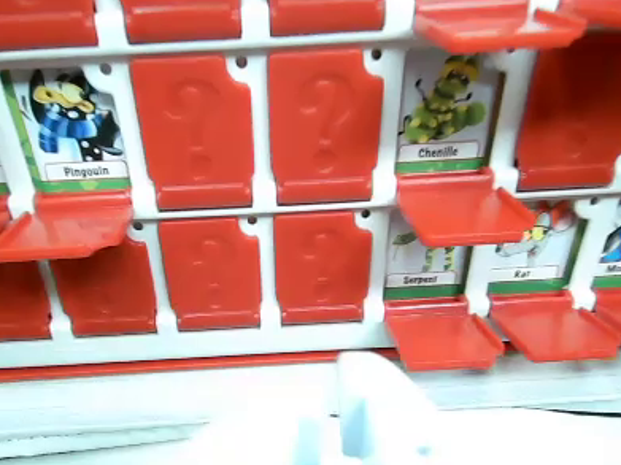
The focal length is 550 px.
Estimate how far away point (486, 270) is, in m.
0.169
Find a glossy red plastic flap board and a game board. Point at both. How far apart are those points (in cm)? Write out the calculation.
Glossy red plastic flap board: at (242, 192), depth ≈ 14.6 cm
Game board: at (242, 364), depth ≈ 18.1 cm
Difference across the image ≈ 4.9 cm
Depth difference = 18.1 - 14.6 = 3.5 cm
Total distance = sqrt(difference across the image^2 + depth difference^2) = sqrt(4.9^2 + 3.5^2) = 6.0 cm
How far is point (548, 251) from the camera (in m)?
0.169
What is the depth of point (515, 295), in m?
0.175
